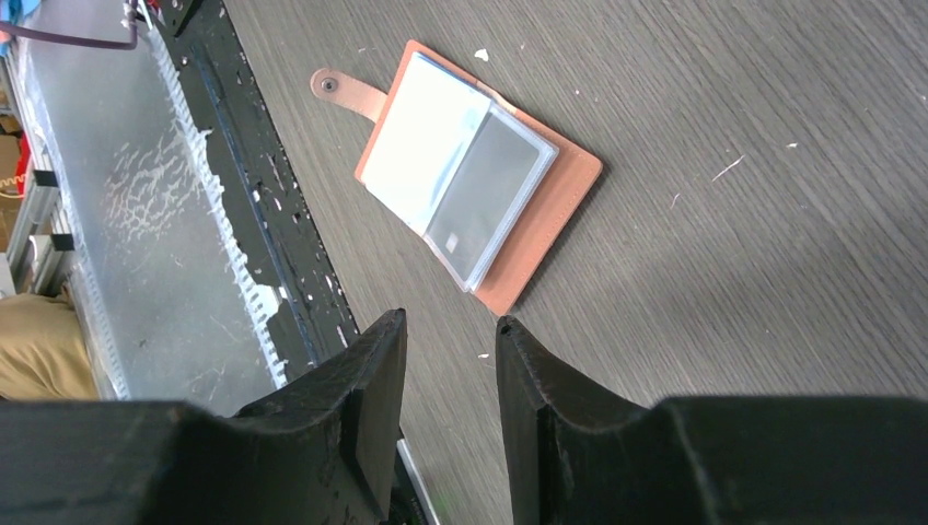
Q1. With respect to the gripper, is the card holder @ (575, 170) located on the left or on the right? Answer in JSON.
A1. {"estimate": "right"}

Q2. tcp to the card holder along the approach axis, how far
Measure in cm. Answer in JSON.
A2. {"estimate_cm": 11.1}

